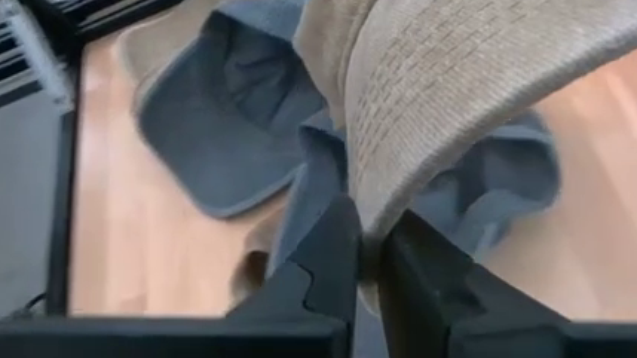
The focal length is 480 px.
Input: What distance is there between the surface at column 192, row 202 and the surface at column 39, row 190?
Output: 8.6 in
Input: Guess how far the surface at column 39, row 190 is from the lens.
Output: 22.6 in
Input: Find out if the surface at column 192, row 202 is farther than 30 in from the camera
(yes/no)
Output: no
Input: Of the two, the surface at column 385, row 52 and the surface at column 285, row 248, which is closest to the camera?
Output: the surface at column 385, row 52
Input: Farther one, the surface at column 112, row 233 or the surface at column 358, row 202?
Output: the surface at column 112, row 233
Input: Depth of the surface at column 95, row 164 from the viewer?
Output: 22.2 in
